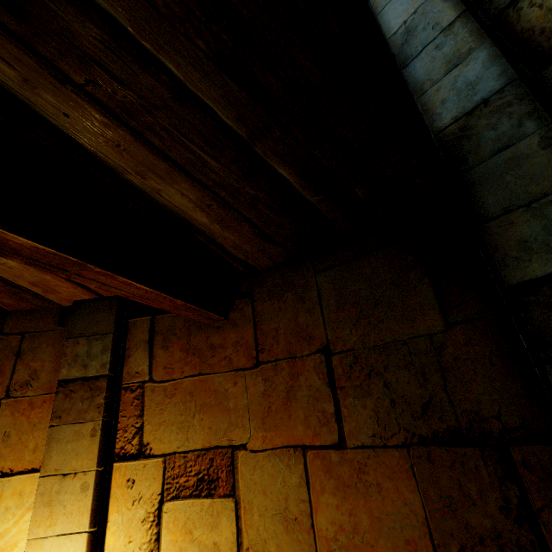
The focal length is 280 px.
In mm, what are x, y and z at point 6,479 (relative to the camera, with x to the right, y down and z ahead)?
(-2245, 1692, 2299)

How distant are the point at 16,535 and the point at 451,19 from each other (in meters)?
5.00

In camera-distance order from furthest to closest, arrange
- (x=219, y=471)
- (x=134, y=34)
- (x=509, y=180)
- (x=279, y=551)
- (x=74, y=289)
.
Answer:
(x=74, y=289)
(x=219, y=471)
(x=279, y=551)
(x=509, y=180)
(x=134, y=34)

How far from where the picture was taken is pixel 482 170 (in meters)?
1.60

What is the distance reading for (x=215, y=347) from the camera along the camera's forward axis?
99.9 inches

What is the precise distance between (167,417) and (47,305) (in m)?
1.75

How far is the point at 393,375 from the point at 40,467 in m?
2.85

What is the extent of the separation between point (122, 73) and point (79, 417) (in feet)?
8.59

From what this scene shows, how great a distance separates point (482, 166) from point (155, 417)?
304cm

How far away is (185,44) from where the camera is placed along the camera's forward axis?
0.95m

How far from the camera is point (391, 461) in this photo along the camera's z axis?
1.68 metres

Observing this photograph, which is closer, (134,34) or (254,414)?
(134,34)

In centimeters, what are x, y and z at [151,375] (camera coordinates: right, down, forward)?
(-116, 93, 257)

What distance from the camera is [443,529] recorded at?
1456 millimetres

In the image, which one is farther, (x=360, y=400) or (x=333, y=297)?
(x=333, y=297)

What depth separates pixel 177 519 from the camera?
2105mm

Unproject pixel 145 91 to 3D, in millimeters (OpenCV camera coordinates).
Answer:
(-509, -717, 1075)

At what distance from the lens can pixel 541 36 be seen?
159cm

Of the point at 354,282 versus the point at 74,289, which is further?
the point at 74,289

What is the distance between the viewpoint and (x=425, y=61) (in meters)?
2.01

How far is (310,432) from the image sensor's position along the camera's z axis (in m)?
1.98

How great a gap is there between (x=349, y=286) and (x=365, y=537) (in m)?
1.56

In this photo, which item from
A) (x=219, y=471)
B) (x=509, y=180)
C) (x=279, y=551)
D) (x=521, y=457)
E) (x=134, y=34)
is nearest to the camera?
(x=134, y=34)
